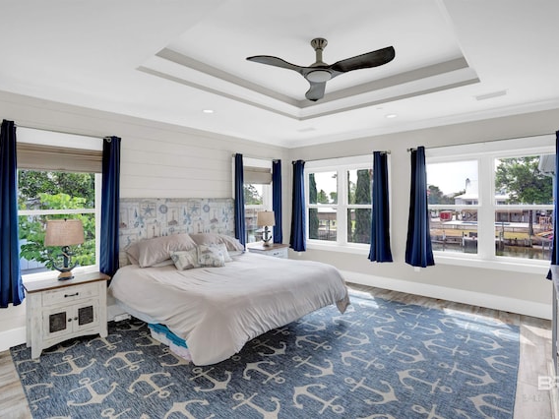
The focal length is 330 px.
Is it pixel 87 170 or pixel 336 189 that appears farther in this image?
pixel 336 189

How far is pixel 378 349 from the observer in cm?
306

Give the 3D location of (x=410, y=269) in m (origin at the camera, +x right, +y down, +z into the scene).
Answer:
(1.98, 0.90, 4.87)

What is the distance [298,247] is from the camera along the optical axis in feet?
20.0

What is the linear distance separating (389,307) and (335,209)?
2.17 metres

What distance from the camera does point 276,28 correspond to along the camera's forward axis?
2580 millimetres

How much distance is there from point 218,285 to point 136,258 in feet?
4.67

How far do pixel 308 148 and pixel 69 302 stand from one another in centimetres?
436

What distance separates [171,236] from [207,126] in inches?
68.0

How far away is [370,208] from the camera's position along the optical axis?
5.47m

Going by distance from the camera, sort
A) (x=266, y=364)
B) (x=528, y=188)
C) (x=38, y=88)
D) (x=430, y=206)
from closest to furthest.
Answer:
(x=266, y=364) → (x=38, y=88) → (x=528, y=188) → (x=430, y=206)

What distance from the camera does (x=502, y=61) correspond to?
2.65m

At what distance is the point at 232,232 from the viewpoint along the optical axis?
5206 millimetres

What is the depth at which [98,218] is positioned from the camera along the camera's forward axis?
388 centimetres

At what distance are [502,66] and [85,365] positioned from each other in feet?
14.5

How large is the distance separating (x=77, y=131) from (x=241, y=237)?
8.50 ft

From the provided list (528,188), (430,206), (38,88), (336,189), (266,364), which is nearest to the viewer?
(266,364)

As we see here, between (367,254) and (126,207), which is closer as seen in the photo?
(126,207)

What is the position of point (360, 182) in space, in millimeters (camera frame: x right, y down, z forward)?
(1403, -467, 5596)

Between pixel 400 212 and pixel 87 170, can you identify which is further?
pixel 400 212

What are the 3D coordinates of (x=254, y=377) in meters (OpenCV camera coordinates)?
(-0.20, 1.34, 2.63)

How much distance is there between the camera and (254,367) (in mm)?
2783

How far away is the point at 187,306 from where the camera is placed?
273cm
